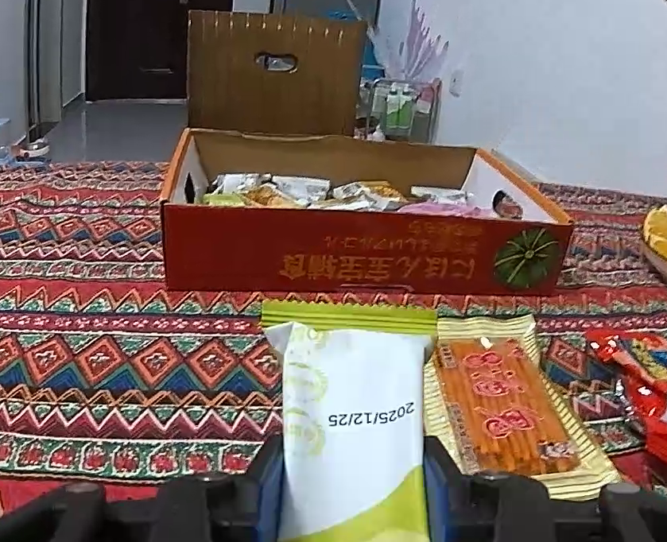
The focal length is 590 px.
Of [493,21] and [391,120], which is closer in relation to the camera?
[493,21]

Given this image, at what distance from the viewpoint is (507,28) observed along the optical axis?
1.583 m

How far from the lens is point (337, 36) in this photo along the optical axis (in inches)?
49.36

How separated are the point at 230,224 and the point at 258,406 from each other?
0.465 feet

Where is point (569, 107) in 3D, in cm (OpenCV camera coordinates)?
(55.2, -39.1, 128.9)

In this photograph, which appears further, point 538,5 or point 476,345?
point 538,5

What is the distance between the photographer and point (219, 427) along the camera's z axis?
1.014 feet

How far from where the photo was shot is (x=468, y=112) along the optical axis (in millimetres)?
1867

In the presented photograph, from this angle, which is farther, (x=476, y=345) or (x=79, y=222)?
(x=79, y=222)

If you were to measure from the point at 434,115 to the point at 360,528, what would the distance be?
216.0 centimetres

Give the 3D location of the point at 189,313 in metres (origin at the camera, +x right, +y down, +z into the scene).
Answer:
(-0.101, 0.029, 0.408)

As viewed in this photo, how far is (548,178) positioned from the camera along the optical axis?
1.387 meters

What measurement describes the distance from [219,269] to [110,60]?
14.961ft

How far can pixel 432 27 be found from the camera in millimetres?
2188

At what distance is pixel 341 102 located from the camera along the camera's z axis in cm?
127.5

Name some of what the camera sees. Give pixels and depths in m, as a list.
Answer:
- counter (2,348): 0.344 m
- green-white packet (352,459): 0.125 m

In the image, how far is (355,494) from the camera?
0.118 meters

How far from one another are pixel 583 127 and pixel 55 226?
1.136m
